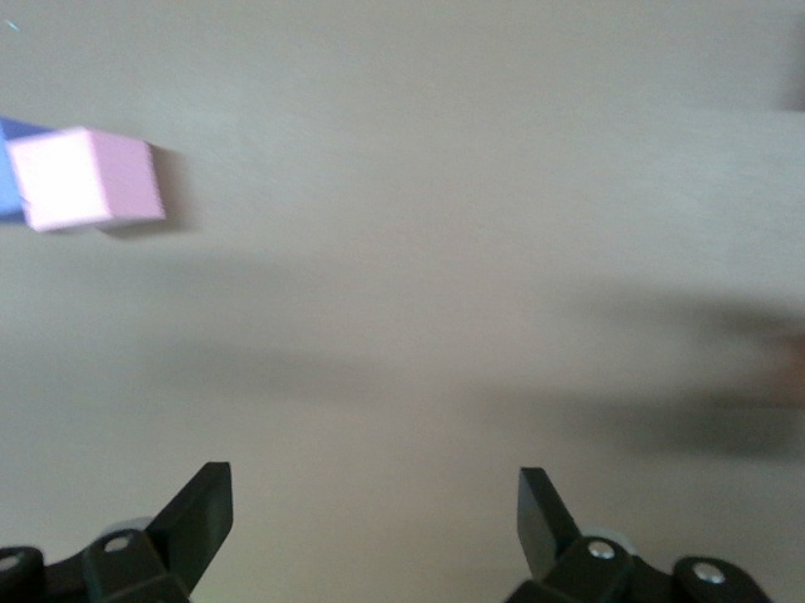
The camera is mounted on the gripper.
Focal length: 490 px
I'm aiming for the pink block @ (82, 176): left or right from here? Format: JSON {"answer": "left"}
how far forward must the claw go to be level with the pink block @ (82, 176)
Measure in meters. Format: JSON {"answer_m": 0.175}
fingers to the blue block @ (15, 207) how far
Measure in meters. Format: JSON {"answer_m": 0.342}
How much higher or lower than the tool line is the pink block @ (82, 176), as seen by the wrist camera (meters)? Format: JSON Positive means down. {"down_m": -0.136}
